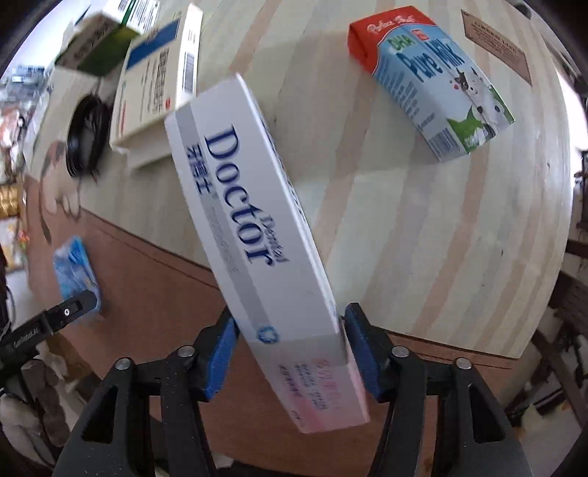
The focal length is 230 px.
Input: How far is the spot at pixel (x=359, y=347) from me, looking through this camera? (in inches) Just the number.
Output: 3.5
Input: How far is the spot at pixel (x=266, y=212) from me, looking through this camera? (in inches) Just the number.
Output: 3.6
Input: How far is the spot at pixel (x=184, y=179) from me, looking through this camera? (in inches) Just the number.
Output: 3.5
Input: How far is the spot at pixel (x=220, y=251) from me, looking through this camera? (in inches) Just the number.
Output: 3.8
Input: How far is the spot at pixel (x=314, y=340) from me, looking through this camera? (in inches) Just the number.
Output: 4.1
